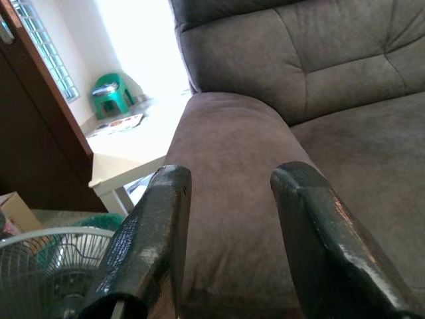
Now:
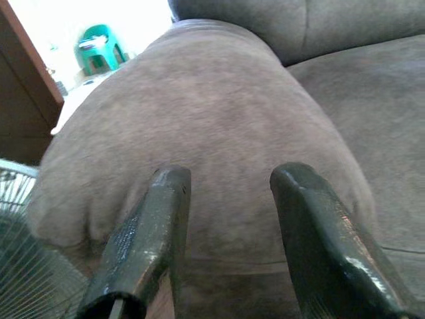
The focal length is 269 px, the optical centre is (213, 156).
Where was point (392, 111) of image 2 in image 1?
[379, 175]
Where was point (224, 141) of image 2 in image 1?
[275, 224]
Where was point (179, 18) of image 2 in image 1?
[201, 91]
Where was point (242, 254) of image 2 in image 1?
[290, 294]
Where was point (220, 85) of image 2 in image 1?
[263, 180]
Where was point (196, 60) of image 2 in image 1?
[240, 155]
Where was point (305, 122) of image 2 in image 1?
hidden
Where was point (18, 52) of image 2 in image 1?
[57, 115]
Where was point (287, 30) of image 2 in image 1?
[291, 99]
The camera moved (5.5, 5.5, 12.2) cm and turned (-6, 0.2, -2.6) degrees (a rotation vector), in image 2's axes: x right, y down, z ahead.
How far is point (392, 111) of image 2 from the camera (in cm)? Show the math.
In image 1: (379, 175)
Lens distortion: small
Without the rotation = (379, 175) rotated by (6, -0.2, 2.6) degrees = (377, 154)
Parallax in y = 154 − 111 = 43 px
Pixels from centre = 154 − 156 = -2 px
Depth = (focal length × move down − pixels from centre × move ahead) / parallax = (269 × 5.5 − (-2) × 12.2) / 43 = (1479.5 − (-24.4)) / 43 = 1503.9 / 43 = 35.0 cm
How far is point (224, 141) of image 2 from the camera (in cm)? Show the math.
In image 1: (275, 224)
Lens distortion: small
Without the rotation = (275, 224) rotated by (6, -0.2, 2.6) degrees = (270, 197)
Parallax in y = 197 − 141 = 56 px
Pixels from centre = 197 − 156 = 41 px
Depth = (focal length × move down − pixels from centre × move ahead) / parallax = (269 × 5.5 − 41 × 12.2) / 56 = (1479.5 − 500.2) / 56 = 979.3 / 56 = 17.5 cm
